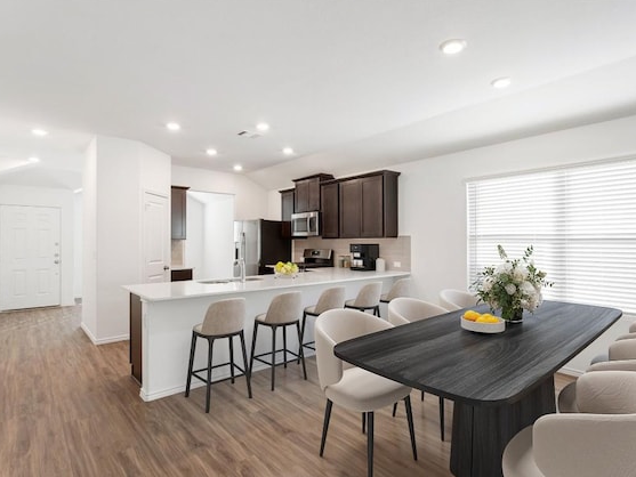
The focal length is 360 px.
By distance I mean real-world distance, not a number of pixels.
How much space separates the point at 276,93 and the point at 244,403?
2.76 metres

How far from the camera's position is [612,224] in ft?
11.3

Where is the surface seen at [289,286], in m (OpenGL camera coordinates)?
(-0.30, -0.51, -3.83)

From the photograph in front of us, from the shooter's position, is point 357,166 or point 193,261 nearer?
point 357,166

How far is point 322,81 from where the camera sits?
10.0 ft

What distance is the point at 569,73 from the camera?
271 centimetres

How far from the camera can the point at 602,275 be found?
3522mm

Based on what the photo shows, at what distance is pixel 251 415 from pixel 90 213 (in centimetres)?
383

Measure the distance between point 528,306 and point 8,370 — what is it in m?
5.02

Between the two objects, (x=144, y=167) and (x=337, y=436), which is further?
(x=144, y=167)

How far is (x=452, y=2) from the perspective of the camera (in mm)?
1964

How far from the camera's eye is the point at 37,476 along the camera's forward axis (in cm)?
221

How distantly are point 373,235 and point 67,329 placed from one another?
16.1ft

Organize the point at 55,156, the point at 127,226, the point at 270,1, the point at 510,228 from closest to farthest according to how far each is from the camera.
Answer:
the point at 270,1
the point at 510,228
the point at 127,226
the point at 55,156

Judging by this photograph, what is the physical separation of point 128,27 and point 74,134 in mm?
3030

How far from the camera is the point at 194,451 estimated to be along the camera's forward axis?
241 cm

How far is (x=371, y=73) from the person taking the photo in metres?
2.88

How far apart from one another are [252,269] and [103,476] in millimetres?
4802

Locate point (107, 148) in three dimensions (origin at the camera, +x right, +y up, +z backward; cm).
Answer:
(-276, 118, -489)

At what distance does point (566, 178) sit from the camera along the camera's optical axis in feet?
12.3

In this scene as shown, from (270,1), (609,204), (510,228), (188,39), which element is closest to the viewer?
(270,1)

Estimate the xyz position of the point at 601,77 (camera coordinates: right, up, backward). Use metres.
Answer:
(2.24, 1.27, -2.72)

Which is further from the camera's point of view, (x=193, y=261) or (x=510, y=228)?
(x=193, y=261)
